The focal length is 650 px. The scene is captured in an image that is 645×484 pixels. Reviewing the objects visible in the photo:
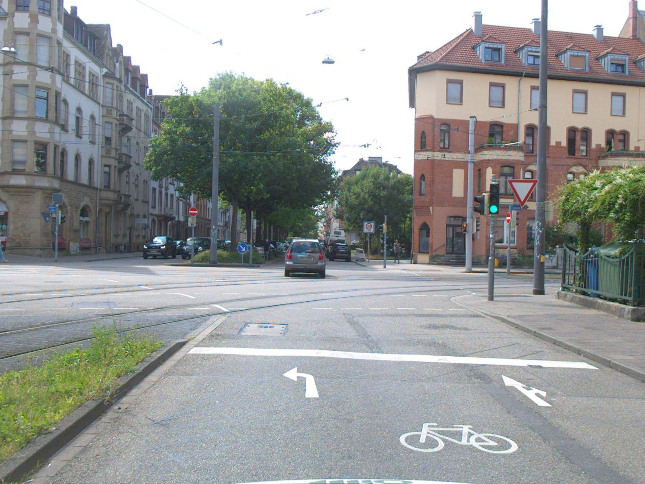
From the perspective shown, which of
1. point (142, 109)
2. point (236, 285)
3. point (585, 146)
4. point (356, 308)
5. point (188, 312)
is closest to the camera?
point (188, 312)

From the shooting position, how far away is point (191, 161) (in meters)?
44.2

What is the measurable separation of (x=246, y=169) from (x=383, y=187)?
3138cm

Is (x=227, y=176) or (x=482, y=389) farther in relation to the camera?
(x=227, y=176)

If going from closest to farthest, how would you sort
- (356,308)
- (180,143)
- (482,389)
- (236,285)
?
(482,389), (356,308), (236,285), (180,143)

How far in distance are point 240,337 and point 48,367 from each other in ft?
12.2

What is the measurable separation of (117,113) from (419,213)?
29179 mm

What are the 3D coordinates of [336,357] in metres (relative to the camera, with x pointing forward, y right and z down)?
(8.63, 0.18, 1.45)

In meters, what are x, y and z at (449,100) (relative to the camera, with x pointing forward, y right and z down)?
(49.96, 9.77, -10.37)

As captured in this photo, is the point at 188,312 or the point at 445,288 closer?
the point at 188,312

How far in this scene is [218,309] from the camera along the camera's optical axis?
46.1 ft

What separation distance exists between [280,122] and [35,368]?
39.8 metres

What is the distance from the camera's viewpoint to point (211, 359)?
8.15 m

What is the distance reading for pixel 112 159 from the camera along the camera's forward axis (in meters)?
58.4

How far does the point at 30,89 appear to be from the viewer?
44565mm

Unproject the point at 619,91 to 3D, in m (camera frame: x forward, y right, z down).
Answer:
(52.64, 24.11, -11.61)

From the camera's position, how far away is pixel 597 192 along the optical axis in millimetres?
15101

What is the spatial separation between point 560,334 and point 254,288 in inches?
409

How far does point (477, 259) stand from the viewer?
48977 millimetres

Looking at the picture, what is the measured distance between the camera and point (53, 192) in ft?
152

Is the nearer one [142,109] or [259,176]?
[259,176]

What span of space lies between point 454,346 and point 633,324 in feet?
15.8

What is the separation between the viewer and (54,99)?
45749mm
